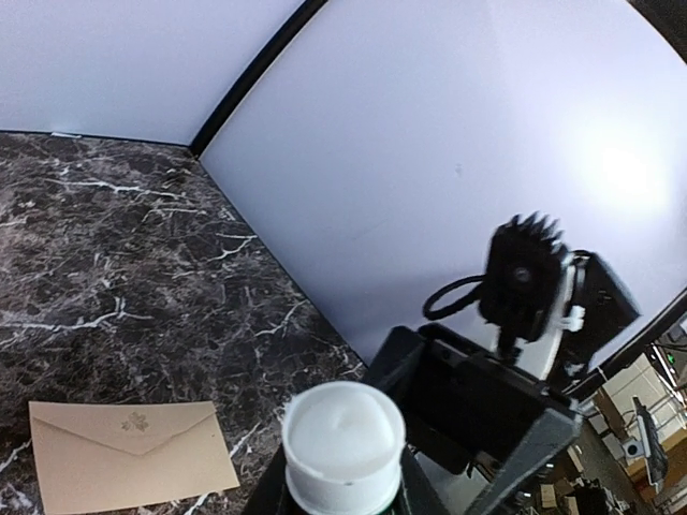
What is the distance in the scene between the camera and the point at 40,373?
0.273 meters

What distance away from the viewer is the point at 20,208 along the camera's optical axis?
0.364 m

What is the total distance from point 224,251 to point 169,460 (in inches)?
15.98

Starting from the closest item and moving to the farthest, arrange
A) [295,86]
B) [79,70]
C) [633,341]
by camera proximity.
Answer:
[79,70], [633,341], [295,86]

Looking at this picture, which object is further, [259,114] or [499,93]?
[259,114]

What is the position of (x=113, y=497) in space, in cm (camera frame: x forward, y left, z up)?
(24.7, 20.4, -21.9)

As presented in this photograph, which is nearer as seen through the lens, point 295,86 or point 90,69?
point 90,69

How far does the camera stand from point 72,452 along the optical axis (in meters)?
0.247

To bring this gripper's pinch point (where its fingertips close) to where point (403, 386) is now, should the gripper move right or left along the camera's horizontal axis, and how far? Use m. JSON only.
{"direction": "right", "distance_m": 0.032}

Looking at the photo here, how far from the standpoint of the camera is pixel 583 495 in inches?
91.66

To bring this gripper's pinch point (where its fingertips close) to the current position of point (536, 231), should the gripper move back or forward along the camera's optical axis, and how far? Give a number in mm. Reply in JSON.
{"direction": "forward", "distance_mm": 46}

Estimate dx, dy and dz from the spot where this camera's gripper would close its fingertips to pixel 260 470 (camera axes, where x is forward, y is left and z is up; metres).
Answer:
(0.296, 0.092, -0.201)

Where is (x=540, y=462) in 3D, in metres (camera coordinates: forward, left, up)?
(0.121, -0.086, -0.085)

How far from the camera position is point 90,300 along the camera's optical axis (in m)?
0.378

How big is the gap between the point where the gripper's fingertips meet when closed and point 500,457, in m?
0.111

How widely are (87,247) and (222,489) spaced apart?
1.155 feet

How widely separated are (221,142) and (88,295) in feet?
1.959

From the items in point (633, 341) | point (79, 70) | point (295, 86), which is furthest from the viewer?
point (295, 86)

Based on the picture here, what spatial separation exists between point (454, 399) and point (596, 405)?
2.258 ft

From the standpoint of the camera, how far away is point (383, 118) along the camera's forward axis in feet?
2.325

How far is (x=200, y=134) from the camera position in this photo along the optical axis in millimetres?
861

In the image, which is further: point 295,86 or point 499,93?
point 295,86

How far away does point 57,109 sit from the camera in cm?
48.7

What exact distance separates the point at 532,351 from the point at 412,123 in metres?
0.582

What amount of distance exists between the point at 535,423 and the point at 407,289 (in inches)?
23.66

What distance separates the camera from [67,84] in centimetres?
46.5

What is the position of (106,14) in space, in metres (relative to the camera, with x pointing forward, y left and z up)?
(0.420, 0.364, 0.391)
